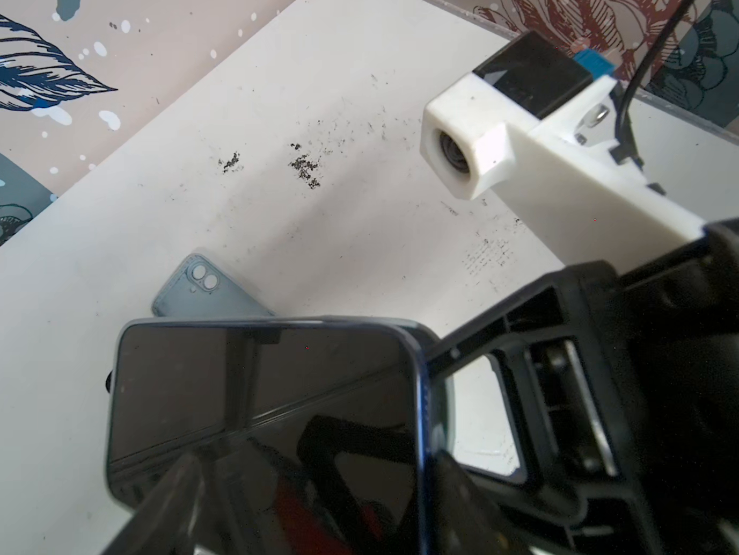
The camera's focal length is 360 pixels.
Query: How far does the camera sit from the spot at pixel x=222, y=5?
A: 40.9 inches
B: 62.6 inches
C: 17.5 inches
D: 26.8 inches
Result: C
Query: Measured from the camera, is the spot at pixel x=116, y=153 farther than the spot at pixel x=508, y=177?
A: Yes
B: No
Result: A
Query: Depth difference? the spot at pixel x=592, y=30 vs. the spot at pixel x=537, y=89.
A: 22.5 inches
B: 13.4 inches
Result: B
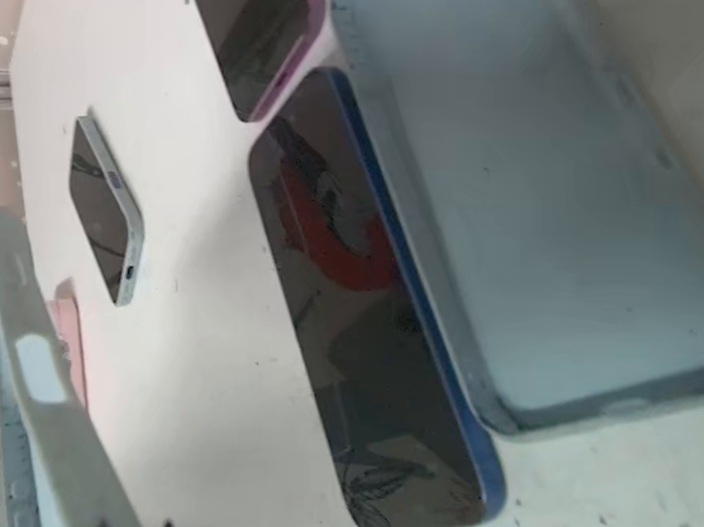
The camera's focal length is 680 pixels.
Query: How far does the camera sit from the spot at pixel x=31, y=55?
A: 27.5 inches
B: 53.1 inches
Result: A
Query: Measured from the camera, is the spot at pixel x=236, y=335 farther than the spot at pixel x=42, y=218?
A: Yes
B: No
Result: B
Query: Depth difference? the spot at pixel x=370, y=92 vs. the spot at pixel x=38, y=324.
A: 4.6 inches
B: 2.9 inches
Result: A
